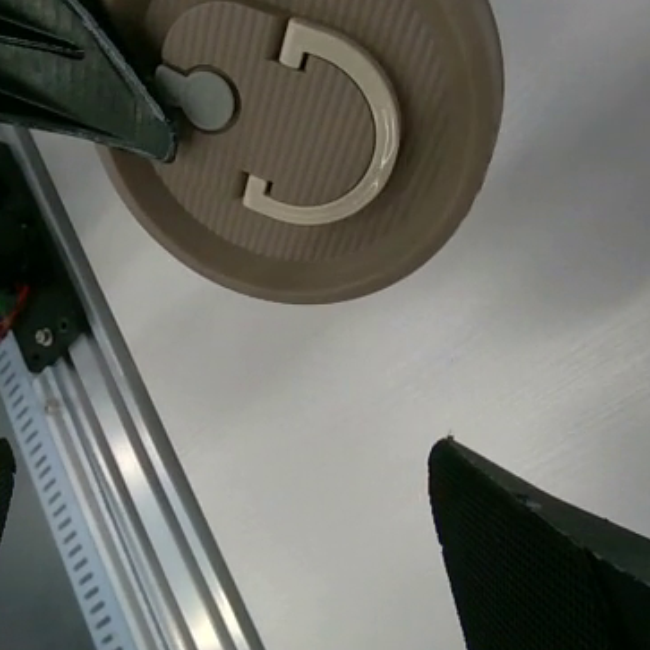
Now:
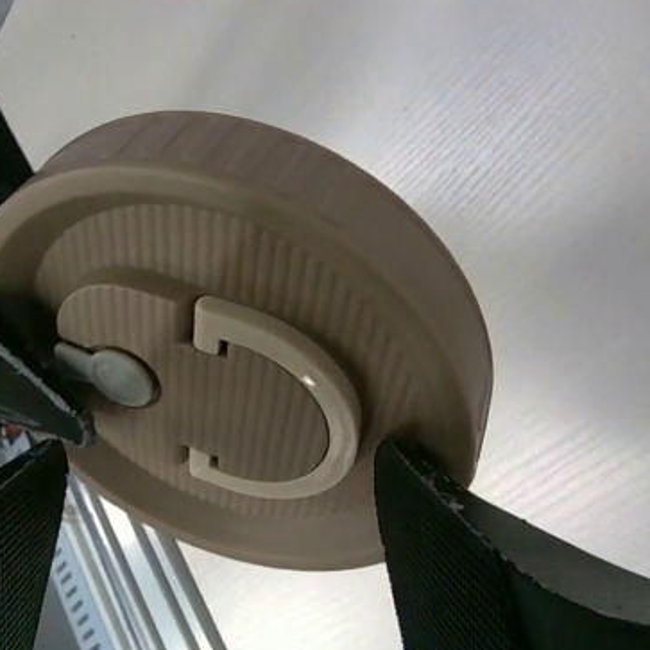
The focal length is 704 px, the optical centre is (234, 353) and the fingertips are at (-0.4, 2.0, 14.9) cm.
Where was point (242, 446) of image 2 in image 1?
[297, 169]
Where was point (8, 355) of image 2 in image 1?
[121, 62]
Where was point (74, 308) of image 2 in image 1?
[183, 28]
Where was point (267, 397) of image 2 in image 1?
[330, 111]
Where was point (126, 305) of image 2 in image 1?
[230, 22]
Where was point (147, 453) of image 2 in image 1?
[209, 188]
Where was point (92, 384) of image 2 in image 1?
[180, 107]
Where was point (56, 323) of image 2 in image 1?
[162, 46]
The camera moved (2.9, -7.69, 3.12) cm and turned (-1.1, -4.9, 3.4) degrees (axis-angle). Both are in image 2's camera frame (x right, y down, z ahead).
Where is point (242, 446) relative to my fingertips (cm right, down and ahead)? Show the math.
Match in image 1: (297, 169)
Lens distortion: small
Corrected for the turn = (297, 169) rotated by (1.1, 4.9, -3.4) degrees = (347, 147)
Shift in y = 147 - 446 = -299 px
Pixels from centre = 147 - 353 = -206 px
Depth = (focal length * move down - pixels from centre * move ahead) / shift = (704 * (-7.69) - (-206) * 3.12) / (-299) = (-5413.76 - (-642.72)) / (-299) = -4771.04 / (-299) = 16.0 cm
Right of the camera = (x - centre x) * depth / focal length = (242 - 234) * 16.0 / 704 = 0.2 cm
Down from the camera = (y - centre y) * depth / focal length = (446 - 353) * 16.0 / 704 = 2.1 cm
Offset = (right, down, depth) - fingertips = (0.2, 2.1, 16.0) - (-0.4, 2.0, 14.9) = (0.6, 0.1, 1.1) cm
Between the fingers? maybe
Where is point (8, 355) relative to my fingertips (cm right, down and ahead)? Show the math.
Match in image 1: (121, 62)
Lens distortion: small
Corrected for the turn = (121, 62) rotated by (1.1, 4.9, -3.4) degrees = (164, 55)
Shift in y = 55 - 355 = -300 px
Pixels from centre = 55 - 353 = -298 px
Depth = (focal length * move down - pixels from centre * move ahead) / shift = (704 * (-7.69) - (-298) * 3.12) / (-300) = (-5413.76 - (-929.76)) / (-300) = -4484 / (-300) = 14.9 cm
Right of the camera = (x - centre x) * depth / focal length = (8 - 234) * 14.9 / 704 = -4.8 cm
Down from the camera = (y - centre y) * depth / focal length = (355 - 353) * 14.9 / 704 = 0.0 cm
Offset = (right, down, depth) - fingertips = (-4.8, 0.0, 14.9) - (-0.4, 2.0, 14.9) = (-4.4, -2.0, 0.0) cm
Between the fingers? no
